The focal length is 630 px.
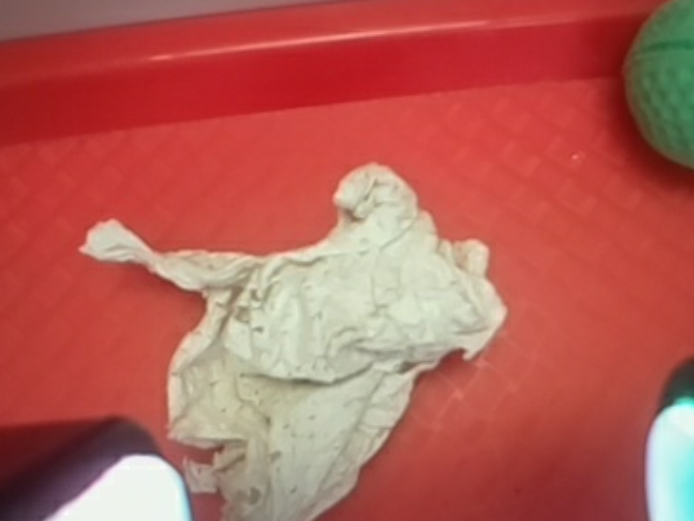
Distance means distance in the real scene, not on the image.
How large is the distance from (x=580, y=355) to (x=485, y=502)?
0.120 ft

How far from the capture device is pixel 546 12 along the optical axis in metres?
0.133

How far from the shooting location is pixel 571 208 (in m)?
0.138

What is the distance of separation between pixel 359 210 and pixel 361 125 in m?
0.043

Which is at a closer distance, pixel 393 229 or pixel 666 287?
pixel 393 229

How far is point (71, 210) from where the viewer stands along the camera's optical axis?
14.6cm

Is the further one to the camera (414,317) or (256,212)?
(256,212)

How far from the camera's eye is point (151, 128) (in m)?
0.150

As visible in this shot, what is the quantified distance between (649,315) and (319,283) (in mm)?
76

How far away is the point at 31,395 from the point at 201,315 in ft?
0.126

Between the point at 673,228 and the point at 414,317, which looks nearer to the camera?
the point at 414,317

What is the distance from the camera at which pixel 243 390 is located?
116 mm

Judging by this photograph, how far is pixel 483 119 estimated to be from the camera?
5.70 inches

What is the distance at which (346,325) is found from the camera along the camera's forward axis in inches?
4.15

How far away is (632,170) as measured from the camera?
139 mm

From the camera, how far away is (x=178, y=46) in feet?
0.455

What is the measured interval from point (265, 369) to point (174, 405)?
0.022 metres

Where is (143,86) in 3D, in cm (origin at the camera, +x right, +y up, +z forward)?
(-4.5, 3.8, 14.2)

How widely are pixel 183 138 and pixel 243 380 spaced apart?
63 millimetres

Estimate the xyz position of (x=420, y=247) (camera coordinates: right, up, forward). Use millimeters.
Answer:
(13, 2, 109)

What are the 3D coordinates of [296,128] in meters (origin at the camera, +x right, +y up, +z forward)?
(-0.012, 0.031, 0.148)
